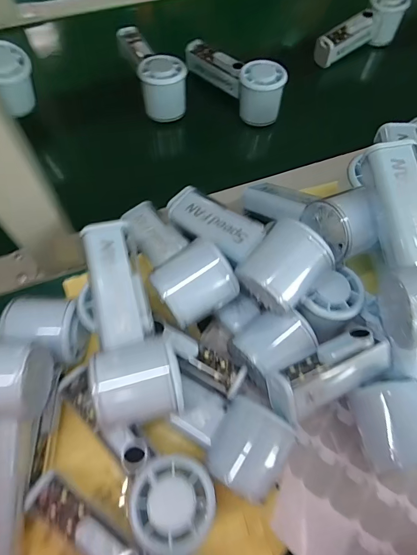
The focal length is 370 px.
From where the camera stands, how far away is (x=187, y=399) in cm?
29.9

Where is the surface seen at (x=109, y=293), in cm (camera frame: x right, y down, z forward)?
(-7.5, 1.2, 28.1)

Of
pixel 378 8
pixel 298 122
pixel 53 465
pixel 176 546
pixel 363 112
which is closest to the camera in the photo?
pixel 176 546

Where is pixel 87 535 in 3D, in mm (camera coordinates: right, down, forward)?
(-80, 170, 248)

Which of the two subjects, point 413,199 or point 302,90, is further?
point 302,90

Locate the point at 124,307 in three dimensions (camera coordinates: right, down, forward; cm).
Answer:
(-6.3, 2.3, 27.8)

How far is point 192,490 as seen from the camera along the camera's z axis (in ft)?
0.833

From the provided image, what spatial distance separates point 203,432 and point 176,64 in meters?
0.411

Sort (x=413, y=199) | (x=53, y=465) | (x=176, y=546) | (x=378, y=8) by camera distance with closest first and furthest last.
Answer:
(x=176, y=546) < (x=413, y=199) < (x=53, y=465) < (x=378, y=8)

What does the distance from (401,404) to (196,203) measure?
0.240 metres

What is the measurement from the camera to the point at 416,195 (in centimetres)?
26.9

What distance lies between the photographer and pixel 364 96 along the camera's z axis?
2.535ft

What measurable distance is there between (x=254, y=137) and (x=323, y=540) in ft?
1.527

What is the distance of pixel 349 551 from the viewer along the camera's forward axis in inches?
11.17

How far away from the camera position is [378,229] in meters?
0.284

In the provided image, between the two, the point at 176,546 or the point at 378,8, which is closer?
the point at 176,546

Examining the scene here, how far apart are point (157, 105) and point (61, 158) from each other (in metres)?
0.331

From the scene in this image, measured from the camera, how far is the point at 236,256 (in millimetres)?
297

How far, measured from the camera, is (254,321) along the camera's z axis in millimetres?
327

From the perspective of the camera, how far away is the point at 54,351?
0.293 metres

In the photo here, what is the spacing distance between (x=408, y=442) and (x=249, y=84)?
409mm

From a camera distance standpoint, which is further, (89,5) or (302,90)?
(302,90)

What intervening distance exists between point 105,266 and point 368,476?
0.899ft
